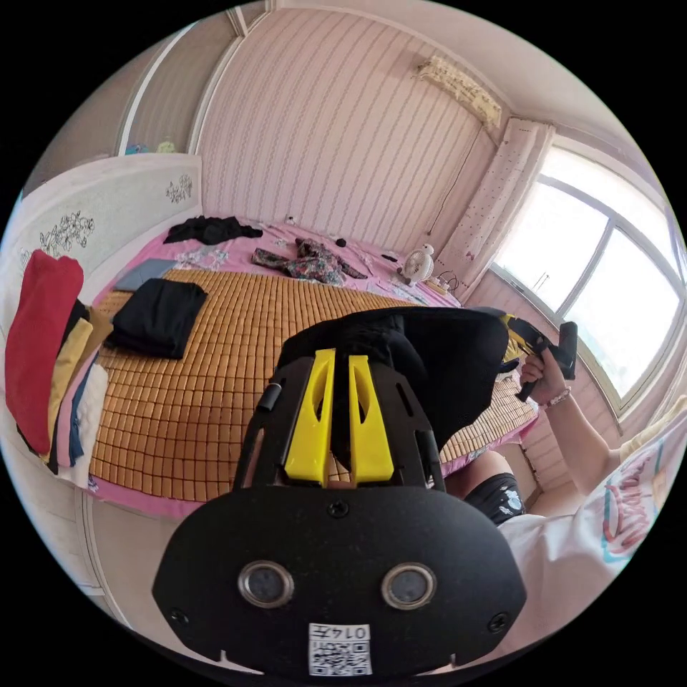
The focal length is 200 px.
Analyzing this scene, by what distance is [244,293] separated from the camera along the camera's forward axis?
0.678 meters

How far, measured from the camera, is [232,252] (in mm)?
892

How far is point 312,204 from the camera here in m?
1.515

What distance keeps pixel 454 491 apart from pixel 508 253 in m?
2.289

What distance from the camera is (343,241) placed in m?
1.492

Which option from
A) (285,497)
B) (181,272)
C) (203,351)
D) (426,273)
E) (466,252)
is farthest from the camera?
(466,252)

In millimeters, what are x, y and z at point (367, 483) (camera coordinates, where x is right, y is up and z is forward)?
(7, -46, 60)

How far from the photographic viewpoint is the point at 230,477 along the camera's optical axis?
0.291m

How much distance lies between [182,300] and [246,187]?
1.509m

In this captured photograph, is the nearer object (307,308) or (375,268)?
(307,308)

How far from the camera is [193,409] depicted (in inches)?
13.66

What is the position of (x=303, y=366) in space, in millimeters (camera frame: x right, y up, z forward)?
(-22, -8, 104)

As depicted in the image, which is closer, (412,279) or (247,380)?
(247,380)

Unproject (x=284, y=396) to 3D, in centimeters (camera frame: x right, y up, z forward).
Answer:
(-2.8, -2.1, 8.7)

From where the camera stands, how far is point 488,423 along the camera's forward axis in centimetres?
61.5

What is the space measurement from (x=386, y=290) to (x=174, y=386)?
108.3 centimetres

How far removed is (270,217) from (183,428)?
72.25 inches

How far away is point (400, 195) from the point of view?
1583mm

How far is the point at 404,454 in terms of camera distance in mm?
66

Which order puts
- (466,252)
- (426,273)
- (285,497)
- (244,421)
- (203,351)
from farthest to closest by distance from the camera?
(466,252) → (426,273) → (203,351) → (244,421) → (285,497)

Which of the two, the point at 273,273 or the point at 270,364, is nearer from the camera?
the point at 270,364

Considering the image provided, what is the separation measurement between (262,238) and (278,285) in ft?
2.102

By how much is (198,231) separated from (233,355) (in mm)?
1035
